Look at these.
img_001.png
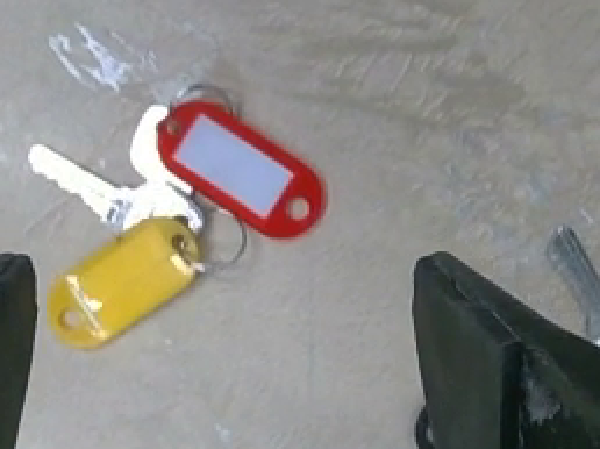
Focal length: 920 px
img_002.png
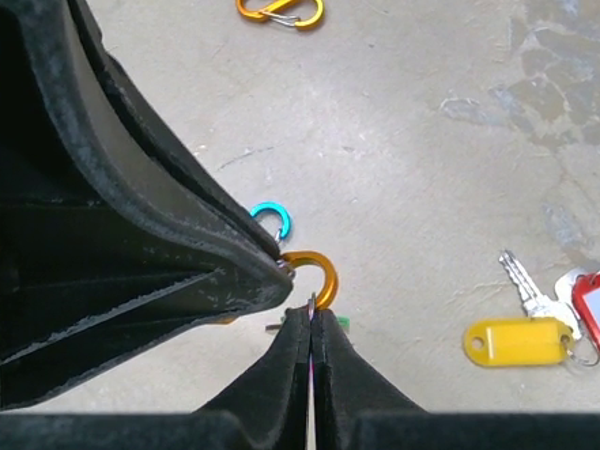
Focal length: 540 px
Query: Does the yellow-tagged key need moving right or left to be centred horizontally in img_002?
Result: left
